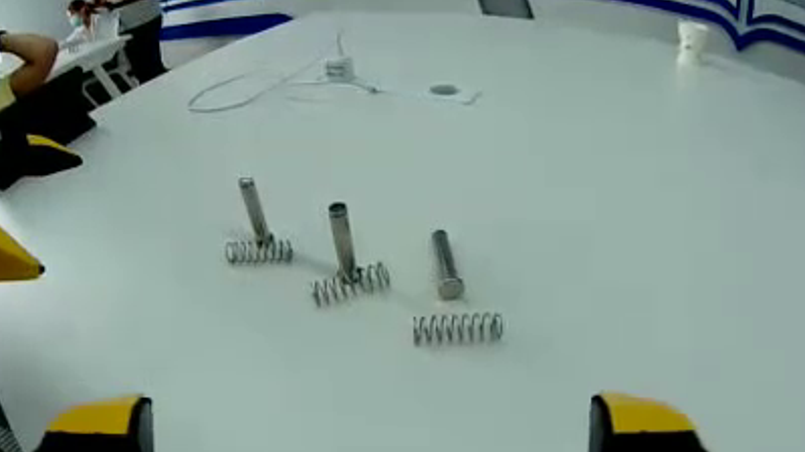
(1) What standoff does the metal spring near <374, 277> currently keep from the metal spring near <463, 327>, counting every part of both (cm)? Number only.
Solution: 4.3
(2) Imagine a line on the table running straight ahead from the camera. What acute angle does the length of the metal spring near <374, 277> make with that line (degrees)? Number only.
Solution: 73
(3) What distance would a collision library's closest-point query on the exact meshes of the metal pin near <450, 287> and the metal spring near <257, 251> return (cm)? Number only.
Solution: 10.4
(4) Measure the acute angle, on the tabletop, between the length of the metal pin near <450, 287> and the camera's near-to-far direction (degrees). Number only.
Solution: 3
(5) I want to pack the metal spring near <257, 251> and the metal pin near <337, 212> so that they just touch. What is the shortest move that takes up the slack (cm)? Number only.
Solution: 4.6
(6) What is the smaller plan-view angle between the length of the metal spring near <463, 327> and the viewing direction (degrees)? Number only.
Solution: 88
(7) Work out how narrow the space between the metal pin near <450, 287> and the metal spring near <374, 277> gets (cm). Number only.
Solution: 3.2
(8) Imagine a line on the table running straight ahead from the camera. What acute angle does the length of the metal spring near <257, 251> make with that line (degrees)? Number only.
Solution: 90
